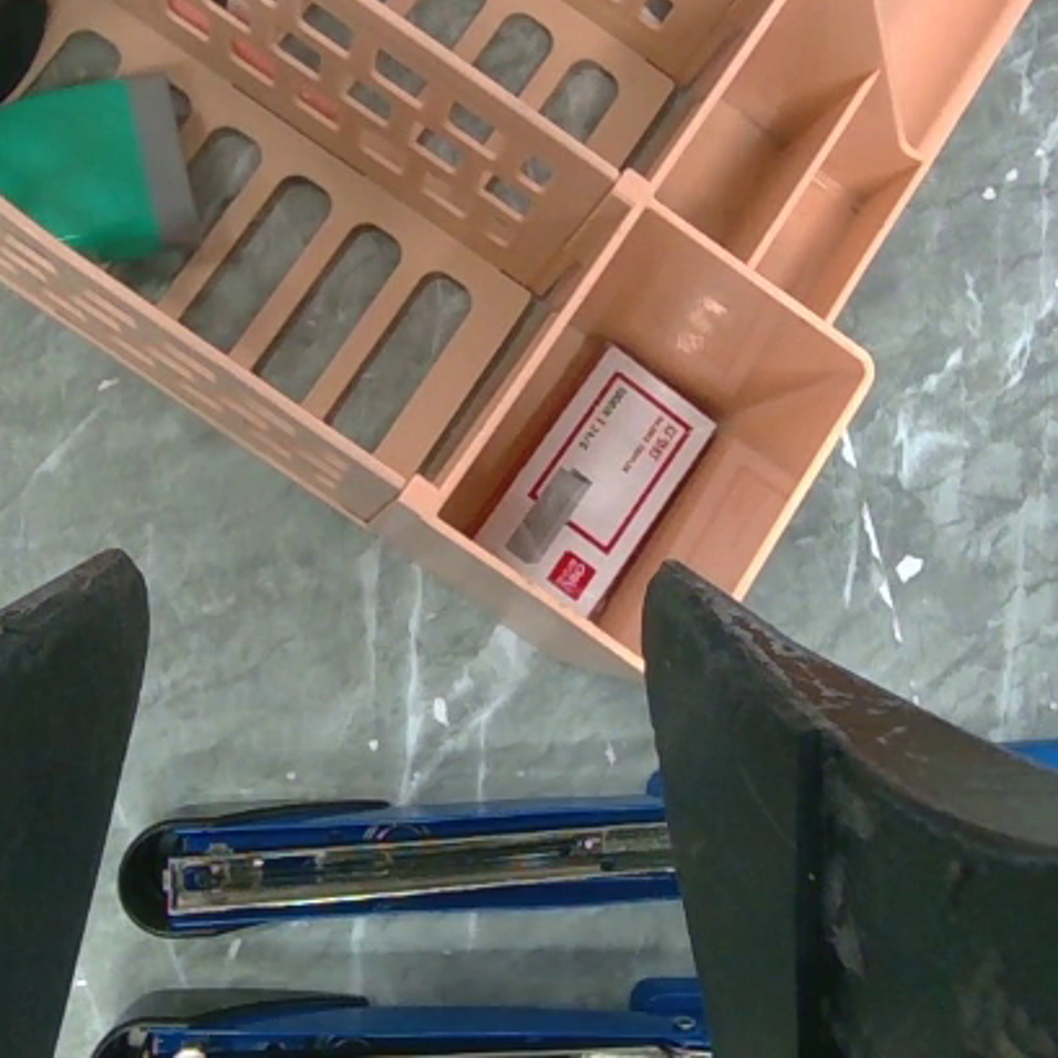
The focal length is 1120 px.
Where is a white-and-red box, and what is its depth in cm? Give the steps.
Pixel: (604, 474)
Edge pixels: (542, 442), (652, 519)
Span in pixels = √((652 - 542)² + (519 - 442)²) = 134 px
True span ≈ 3.6 cm
Distance = focal length · true span / span in pixels = 1120 · 3.6 / 134 = 30.1 cm
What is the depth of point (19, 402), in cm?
29.7
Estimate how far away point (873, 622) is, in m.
0.324
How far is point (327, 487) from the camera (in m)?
0.279
